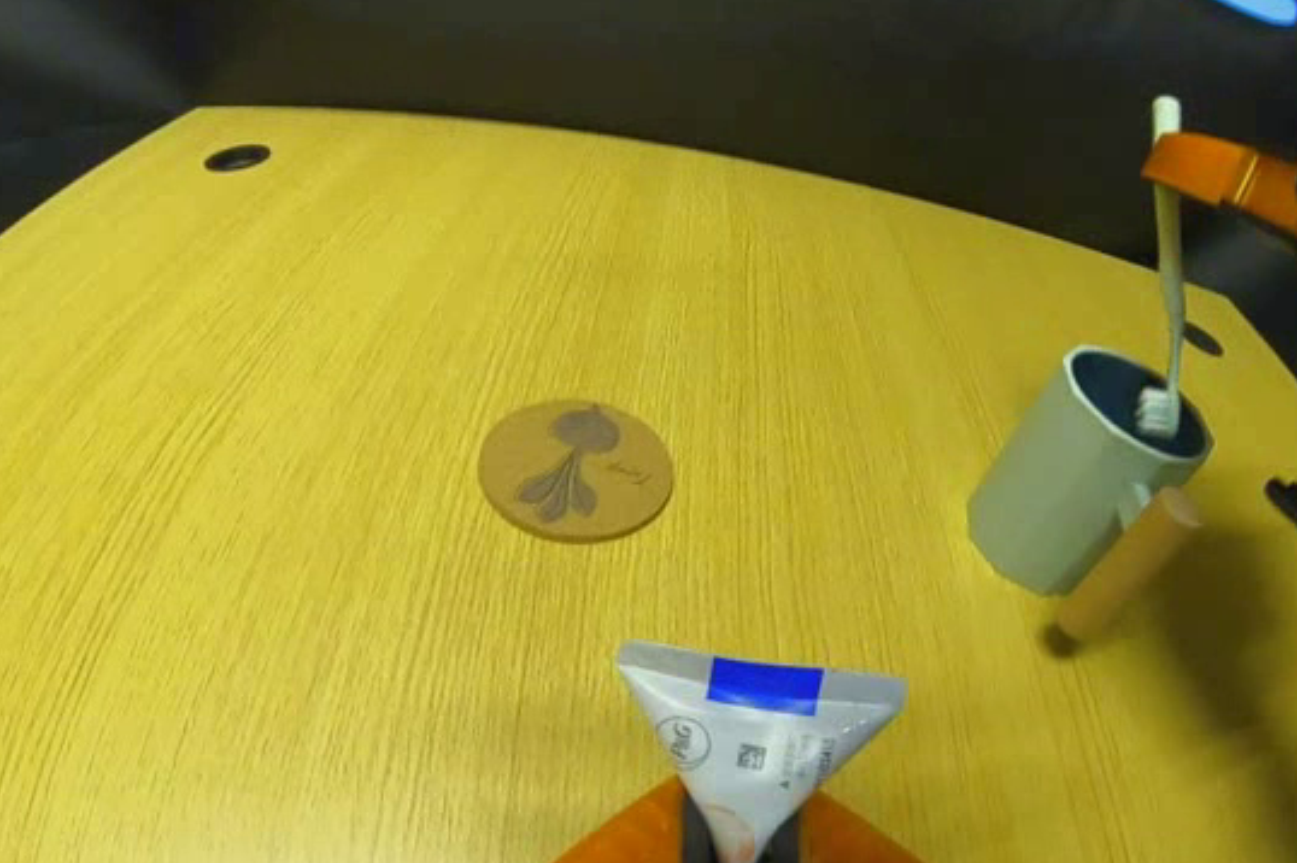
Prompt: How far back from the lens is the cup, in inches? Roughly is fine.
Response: 11 in

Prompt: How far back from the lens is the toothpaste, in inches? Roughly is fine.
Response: 5 in

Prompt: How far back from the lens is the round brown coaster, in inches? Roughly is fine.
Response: 12 in

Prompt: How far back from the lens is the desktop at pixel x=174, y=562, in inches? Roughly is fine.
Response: 9 in

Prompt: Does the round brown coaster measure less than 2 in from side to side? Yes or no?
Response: No

